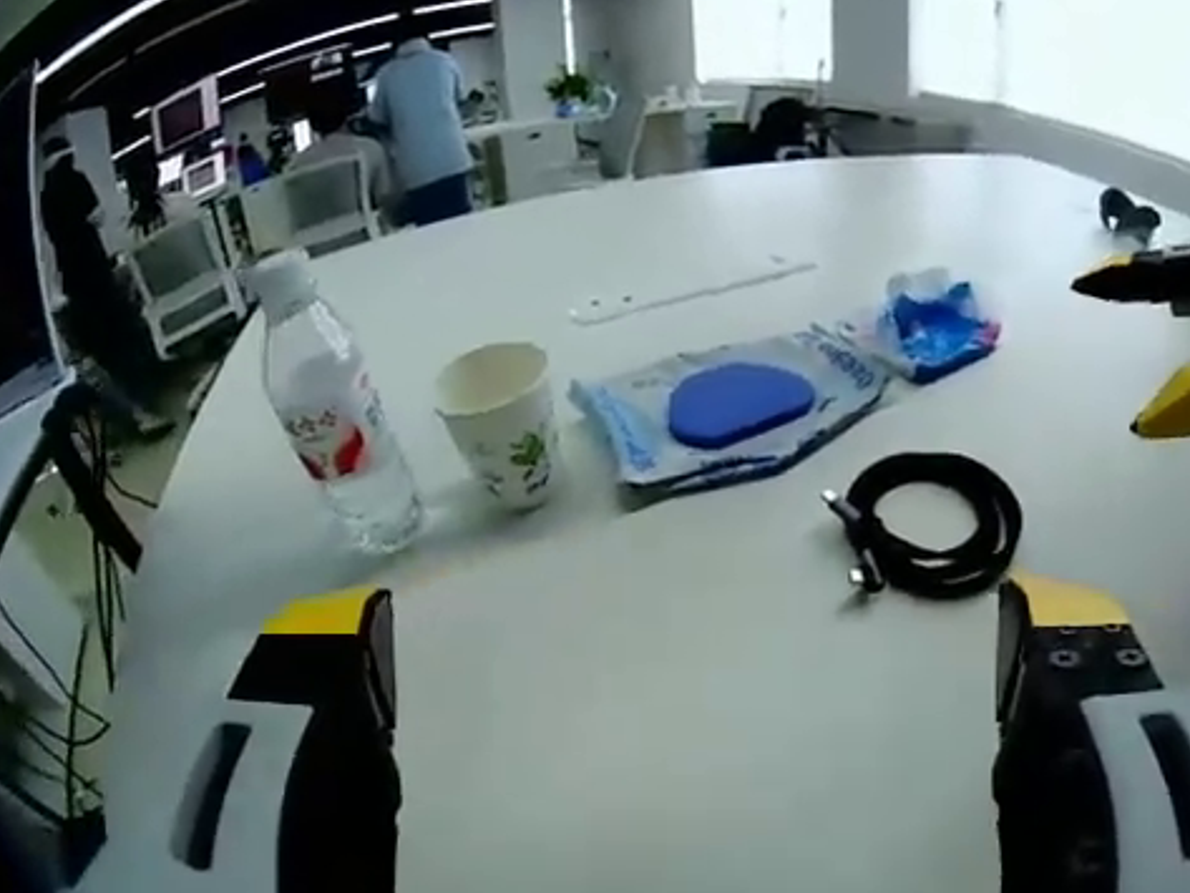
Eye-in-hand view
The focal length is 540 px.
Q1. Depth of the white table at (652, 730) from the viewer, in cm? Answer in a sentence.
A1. The distance from the camera to the white table at (652, 730) is 18.6 cm.

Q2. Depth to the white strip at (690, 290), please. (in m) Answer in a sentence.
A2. The white strip at (690, 290) sits 0.564 m from the camera.

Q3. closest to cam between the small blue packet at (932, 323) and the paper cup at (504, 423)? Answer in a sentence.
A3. Weighing the small blue packet at (932, 323) against the paper cup at (504, 423) for camera distance, the nearer is the paper cup.

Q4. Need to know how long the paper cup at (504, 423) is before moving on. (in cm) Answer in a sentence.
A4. The overall length of the paper cup at (504, 423) works out to 9.6 cm.

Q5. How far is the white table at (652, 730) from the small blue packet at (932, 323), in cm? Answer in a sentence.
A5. In the real scene, the white table at (652, 730) and the small blue packet at (932, 323) are separated by 39.9 cm, point to point.

